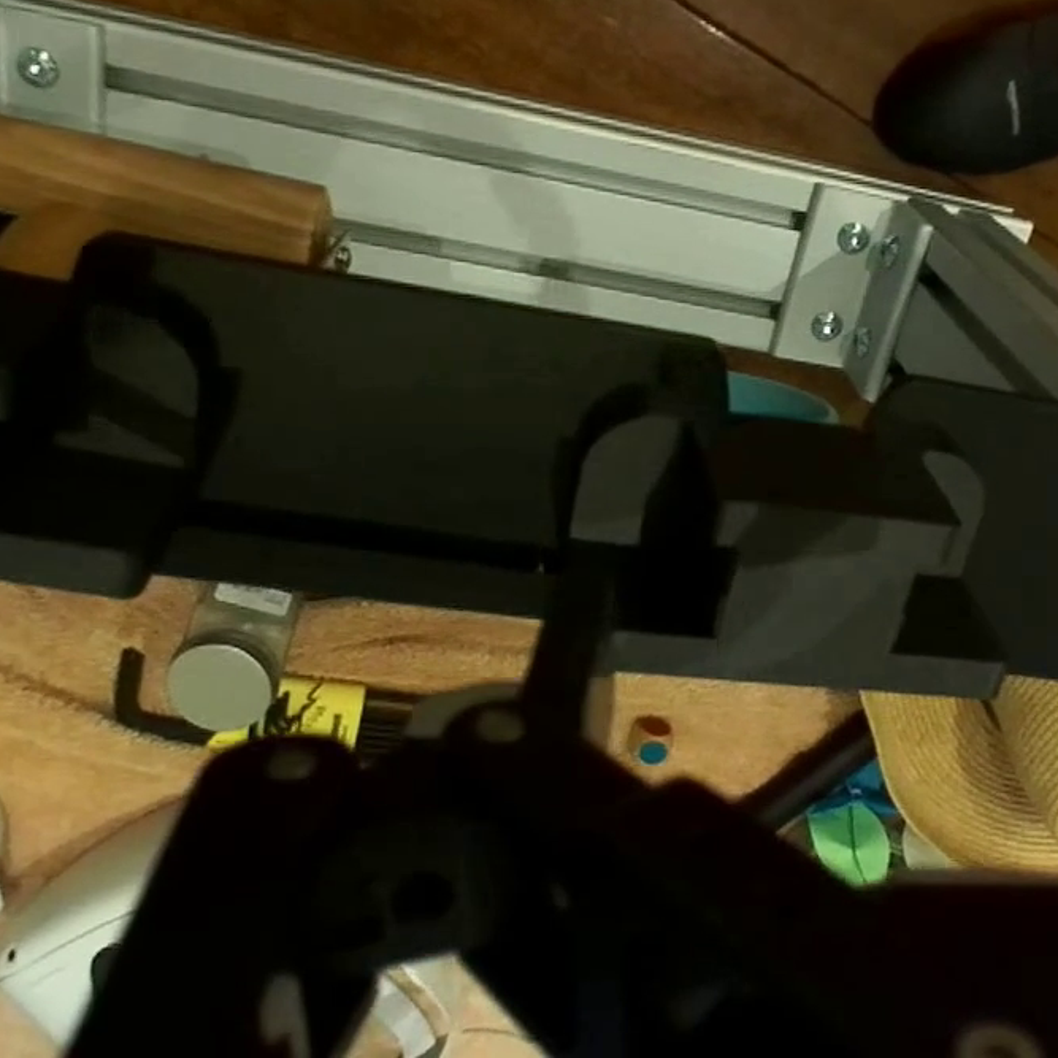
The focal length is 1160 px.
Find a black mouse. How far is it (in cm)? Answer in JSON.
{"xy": [1004, 92], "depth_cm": 48.6}
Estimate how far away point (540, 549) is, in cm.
28.6
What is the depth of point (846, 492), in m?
0.250
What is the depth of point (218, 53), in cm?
42.7
